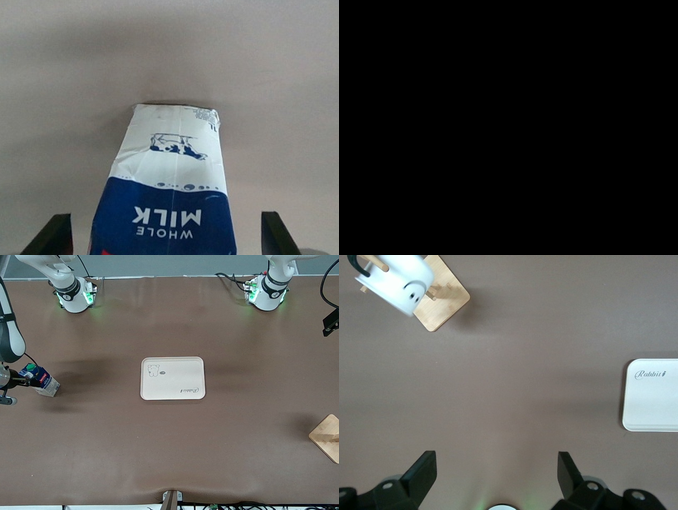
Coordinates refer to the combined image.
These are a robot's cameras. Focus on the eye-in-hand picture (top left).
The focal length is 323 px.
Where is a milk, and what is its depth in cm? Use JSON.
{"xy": [169, 208], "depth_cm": 17.4}
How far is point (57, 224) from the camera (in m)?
0.135
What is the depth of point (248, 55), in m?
0.275
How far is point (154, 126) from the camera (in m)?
0.248
